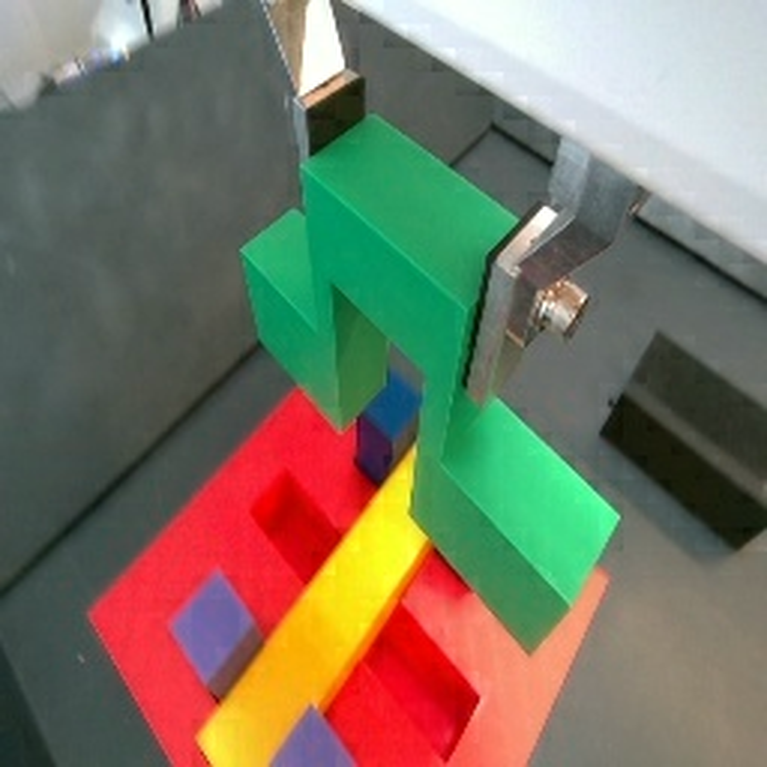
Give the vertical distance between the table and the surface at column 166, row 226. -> 86 millimeters.
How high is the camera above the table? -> 345 millimeters.
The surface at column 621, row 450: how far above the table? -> 0 millimeters.
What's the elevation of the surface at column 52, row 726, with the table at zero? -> 0 millimeters.
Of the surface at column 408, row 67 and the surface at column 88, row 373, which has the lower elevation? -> The surface at column 88, row 373.
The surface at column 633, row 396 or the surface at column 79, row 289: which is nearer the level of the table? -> The surface at column 633, row 396.
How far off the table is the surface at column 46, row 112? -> 155 millimeters.
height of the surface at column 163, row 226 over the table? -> 87 millimeters.
